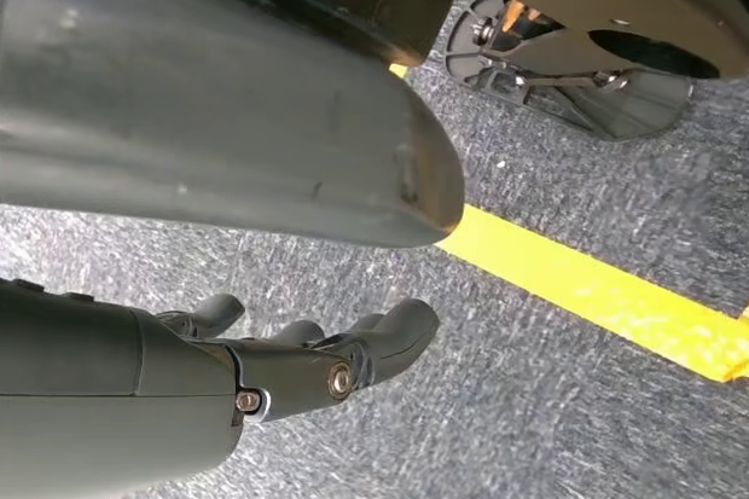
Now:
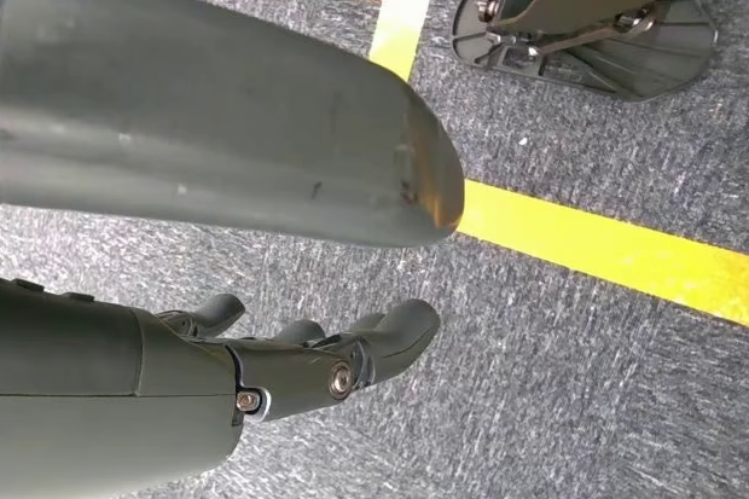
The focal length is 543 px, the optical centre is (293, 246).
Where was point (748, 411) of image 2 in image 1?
[671, 443]
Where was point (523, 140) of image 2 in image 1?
[501, 163]
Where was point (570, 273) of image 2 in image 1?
[529, 296]
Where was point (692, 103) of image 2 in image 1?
[661, 150]
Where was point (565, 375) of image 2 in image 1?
[513, 391]
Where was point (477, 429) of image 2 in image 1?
[425, 432]
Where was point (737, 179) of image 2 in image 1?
[691, 228]
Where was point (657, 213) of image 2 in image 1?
[616, 250]
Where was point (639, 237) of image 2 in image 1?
[597, 270]
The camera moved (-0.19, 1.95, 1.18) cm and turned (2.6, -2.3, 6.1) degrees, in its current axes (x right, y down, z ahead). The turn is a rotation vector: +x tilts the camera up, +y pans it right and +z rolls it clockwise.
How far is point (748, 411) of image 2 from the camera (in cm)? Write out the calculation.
Same point in image 1: (671, 443)
Lens distortion: small
With the camera's turn undone = (671, 443) rotated by (-2.6, 2.3, -6.1) degrees = (732, 433)
Shift in y = 433 - 411 = 22 px
Pixels from centre = 433 - 246 = 187 px
Depth = (focal length × move down - pixels from centre × move ahead) / shift = (543 × 1.95 - 187 × 1.18) / 22 = (1058.85 - 220.66) / 22 = 838.19 / 22 = 38.1 cm
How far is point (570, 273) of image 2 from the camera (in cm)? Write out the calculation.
Same point in image 1: (529, 296)
Lens distortion: small
With the camera's turn undone = (529, 296) rotated by (-2.6, 2.3, -6.1) degrees = (562, 295)
Shift in y = 295 - 273 = 22 px
Pixels from centre = 295 - 246 = 49 px
Depth = (focal length × move down - pixels from centre × move ahead) / shift = (543 × 1.95 - 49 × 1.18) / 22 = (1058.85 - 57.82) / 22 = 1001.03 / 22 = 45.5 cm
